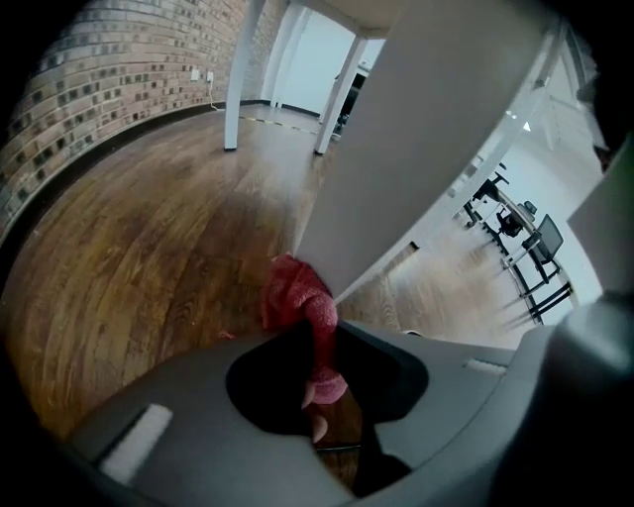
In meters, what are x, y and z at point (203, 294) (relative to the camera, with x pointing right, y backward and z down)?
(-0.187, -0.201, 0.073)

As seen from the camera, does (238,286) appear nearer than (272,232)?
Yes

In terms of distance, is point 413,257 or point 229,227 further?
point 413,257

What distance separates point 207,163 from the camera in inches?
16.29

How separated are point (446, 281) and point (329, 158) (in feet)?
2.81

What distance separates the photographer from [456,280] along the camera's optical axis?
0.48 meters

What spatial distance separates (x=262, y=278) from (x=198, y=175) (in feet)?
1.34

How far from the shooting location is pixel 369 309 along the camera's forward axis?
285 millimetres

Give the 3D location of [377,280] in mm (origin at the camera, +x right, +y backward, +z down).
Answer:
(141, -341, 76)

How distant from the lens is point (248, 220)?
0.32 m

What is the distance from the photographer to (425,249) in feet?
1.75

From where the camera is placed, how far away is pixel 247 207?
34.7cm

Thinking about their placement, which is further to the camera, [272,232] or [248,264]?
[272,232]

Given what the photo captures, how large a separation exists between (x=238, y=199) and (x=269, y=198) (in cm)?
8.6

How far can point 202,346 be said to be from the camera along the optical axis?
0.16 m

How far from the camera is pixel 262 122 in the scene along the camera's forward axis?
104.0 cm

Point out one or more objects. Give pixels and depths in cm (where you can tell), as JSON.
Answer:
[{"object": "white table leg", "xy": [417, 149]}, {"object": "red cloth", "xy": [296, 296], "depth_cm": 10.1}]

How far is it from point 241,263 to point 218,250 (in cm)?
5.6
